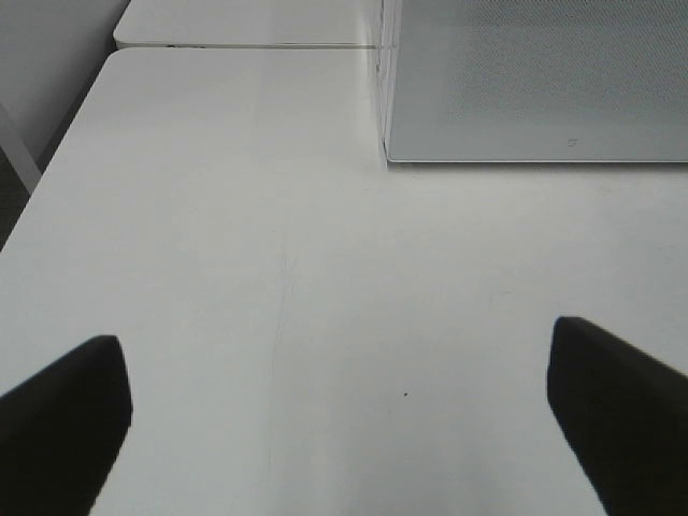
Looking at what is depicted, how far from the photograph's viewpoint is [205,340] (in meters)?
0.40

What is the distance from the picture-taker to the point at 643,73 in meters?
0.44

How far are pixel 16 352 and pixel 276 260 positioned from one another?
0.673 feet

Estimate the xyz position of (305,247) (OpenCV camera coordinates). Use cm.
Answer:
(-3.2, 1.2, 46.5)

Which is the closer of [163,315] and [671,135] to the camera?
[163,315]

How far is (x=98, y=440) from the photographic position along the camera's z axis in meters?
0.11

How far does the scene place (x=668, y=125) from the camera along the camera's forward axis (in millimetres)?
476

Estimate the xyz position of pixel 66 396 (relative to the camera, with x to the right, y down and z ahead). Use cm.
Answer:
(-4.9, 2.9, 9.6)

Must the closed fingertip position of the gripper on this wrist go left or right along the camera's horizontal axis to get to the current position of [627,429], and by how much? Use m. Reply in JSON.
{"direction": "right", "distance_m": 0.050}

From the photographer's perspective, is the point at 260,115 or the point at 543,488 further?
the point at 260,115

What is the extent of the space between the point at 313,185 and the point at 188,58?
289 millimetres

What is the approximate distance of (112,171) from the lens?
0.54 meters

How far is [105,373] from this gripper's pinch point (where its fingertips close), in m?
0.05

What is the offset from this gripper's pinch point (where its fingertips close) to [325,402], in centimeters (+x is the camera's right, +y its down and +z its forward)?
(-1.2, 8.5, 24.8)

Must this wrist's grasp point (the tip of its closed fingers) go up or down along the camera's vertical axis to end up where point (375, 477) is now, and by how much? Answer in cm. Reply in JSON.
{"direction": "down", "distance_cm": 12.1}

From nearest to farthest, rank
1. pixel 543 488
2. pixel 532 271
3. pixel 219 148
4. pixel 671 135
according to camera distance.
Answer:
1. pixel 543 488
2. pixel 532 271
3. pixel 671 135
4. pixel 219 148

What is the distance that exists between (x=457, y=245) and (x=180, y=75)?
40.7cm

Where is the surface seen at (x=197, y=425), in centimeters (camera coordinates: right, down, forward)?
(-9.7, 12.8, 35.9)

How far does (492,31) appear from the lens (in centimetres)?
41.2

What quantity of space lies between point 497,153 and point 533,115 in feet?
0.16

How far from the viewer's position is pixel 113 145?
563 millimetres

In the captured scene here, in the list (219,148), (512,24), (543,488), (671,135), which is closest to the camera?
(543,488)

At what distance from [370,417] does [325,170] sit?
25.7 centimetres

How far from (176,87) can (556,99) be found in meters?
0.42

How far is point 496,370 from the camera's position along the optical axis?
1.261ft

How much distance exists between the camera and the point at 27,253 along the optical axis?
0.47 m

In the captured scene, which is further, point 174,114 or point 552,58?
point 174,114
